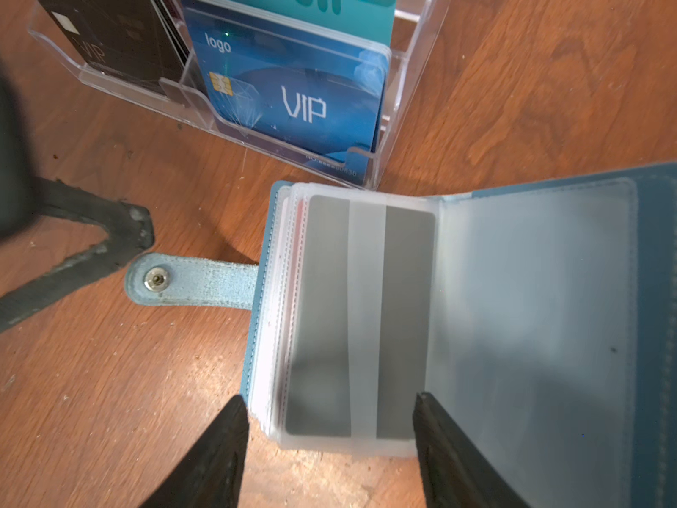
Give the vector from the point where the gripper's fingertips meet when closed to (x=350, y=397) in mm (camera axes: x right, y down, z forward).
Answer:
(8, 3, 14)

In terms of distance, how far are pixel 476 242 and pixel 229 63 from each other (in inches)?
4.82

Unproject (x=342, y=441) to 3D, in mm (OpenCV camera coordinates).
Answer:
(1, 66, 109)

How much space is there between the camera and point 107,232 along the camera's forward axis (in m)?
0.105

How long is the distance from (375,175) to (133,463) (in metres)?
0.186

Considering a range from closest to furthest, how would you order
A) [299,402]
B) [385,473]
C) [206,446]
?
1. [206,446]
2. [299,402]
3. [385,473]

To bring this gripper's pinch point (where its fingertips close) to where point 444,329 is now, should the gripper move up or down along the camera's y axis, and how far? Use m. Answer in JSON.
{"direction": "up", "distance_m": 0.021}

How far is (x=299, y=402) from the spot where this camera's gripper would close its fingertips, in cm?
1.7

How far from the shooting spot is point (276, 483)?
5.42 inches

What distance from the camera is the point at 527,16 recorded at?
145 mm

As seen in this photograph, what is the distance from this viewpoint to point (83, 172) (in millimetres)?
169

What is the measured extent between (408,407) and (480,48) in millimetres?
165

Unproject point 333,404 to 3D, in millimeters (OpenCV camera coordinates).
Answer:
(-2, 53, 109)

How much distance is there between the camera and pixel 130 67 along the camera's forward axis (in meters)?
0.151

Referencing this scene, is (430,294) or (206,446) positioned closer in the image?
(206,446)

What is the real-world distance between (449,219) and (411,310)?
3.8 cm

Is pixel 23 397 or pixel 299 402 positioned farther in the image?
pixel 23 397

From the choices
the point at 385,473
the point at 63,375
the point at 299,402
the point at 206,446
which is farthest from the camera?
the point at 63,375

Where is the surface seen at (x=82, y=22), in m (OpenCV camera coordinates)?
(-0.130, -0.110, 0.138)

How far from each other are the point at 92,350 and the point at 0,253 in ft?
0.292

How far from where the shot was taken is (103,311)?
0.158 meters

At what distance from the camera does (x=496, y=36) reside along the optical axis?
0.479 ft

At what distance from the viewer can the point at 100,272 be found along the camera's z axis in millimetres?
106

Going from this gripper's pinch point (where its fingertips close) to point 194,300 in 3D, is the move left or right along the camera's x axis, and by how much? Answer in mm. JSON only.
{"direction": "left", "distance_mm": 60}

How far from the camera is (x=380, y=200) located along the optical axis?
4.58 inches

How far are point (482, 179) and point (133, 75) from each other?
0.196 m

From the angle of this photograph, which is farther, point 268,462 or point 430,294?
point 268,462
